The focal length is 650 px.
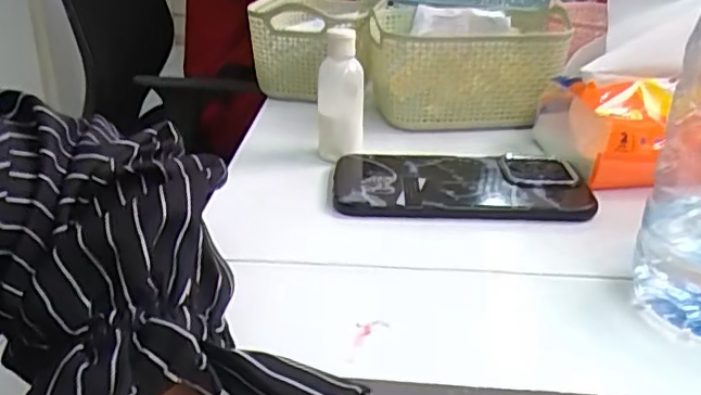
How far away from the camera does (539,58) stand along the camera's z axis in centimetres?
51.4

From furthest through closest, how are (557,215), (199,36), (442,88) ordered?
(199,36) → (442,88) → (557,215)

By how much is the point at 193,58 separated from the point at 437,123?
0.842m

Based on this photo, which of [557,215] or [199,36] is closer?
[557,215]

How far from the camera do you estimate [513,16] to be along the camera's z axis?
580mm

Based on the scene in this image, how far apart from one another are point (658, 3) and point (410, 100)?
8.26 inches

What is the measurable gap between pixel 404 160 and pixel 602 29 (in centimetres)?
22.3

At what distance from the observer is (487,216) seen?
40.7 centimetres

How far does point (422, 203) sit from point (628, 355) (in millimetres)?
149

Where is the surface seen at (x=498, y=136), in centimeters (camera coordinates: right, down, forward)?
(12.5, -5.2, 54.3)

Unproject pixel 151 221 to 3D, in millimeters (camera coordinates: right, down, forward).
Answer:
(-74, 9, 241)

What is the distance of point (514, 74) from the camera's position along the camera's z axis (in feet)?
1.710

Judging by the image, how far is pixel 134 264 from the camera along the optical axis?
0.233 meters

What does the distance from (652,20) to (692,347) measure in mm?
299

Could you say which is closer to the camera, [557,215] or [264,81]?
[557,215]

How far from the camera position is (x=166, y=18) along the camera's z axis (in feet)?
4.857

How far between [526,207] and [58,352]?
0.942 ft

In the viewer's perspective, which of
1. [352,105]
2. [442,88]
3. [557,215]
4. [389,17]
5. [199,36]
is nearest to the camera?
[557,215]

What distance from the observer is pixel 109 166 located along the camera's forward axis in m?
0.286

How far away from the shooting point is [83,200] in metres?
0.275

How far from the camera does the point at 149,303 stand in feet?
0.762

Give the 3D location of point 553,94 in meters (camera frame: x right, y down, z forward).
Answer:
(0.158, -0.080, 0.501)

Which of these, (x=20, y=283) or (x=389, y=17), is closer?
(x=20, y=283)
